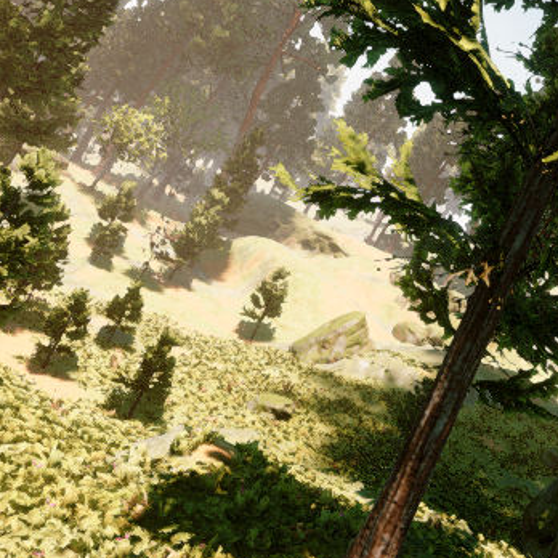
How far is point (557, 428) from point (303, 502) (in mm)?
27970

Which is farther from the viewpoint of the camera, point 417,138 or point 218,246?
point 417,138

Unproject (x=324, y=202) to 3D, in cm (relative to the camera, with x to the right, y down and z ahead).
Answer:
(105, -172, 1117)

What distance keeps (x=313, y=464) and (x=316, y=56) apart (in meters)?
64.4

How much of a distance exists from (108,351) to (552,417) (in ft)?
68.3

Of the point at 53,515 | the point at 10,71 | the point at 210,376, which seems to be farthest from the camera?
the point at 10,71

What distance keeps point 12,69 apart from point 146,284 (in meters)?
19.1

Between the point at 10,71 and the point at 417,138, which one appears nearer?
the point at 10,71

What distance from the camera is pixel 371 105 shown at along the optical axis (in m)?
73.6

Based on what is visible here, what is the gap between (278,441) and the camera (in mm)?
20509

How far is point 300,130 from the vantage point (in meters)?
72.7

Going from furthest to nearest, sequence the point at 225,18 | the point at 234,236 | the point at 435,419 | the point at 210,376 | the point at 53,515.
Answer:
the point at 234,236
the point at 225,18
the point at 210,376
the point at 53,515
the point at 435,419

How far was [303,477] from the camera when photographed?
17432 millimetres

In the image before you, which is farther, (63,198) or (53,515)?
(63,198)

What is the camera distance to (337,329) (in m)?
37.5

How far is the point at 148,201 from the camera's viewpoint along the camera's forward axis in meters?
74.4

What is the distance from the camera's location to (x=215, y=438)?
510 inches

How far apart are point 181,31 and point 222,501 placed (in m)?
67.9

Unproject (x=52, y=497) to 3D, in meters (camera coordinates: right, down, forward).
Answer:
(-3.31, 3.19, 9.11)

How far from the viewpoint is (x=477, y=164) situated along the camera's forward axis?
18407 mm

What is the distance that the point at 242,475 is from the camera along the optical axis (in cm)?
1168

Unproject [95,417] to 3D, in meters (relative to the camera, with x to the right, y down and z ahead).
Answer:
(-6.18, 4.60, 20.31)

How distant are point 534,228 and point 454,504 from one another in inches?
601
